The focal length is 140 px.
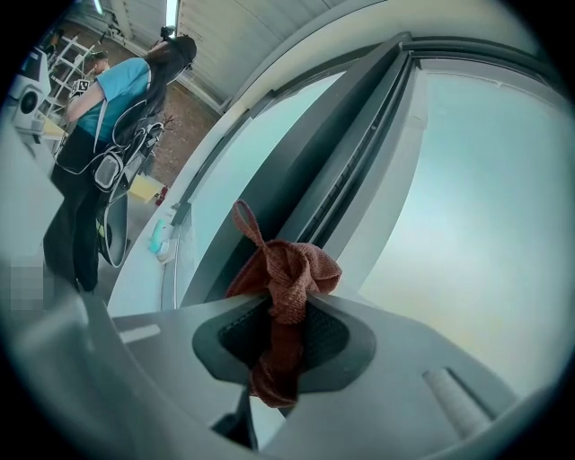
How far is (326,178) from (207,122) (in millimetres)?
3796

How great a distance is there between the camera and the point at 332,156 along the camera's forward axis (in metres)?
0.149

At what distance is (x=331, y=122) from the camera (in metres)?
0.147

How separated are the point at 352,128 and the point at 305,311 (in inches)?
8.37

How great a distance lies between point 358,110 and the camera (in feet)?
0.505

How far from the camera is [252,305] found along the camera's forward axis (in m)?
0.074

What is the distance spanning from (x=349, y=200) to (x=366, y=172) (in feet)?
0.151

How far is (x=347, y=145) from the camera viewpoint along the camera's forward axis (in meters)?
0.143

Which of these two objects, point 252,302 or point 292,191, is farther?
point 292,191

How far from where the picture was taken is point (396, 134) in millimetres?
167

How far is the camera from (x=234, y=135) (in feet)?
4.710

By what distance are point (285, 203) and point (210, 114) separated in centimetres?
387.6

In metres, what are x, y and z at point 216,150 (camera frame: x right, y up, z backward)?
(-0.928, 0.978, -1.527)

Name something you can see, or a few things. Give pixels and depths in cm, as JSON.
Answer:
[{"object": "cloth", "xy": [290, 269], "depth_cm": 9.5}]

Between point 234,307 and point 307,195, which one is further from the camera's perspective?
point 307,195

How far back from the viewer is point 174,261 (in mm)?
837

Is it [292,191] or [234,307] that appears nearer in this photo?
[234,307]

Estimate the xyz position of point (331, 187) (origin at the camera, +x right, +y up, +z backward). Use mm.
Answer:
(45, 39, -132)
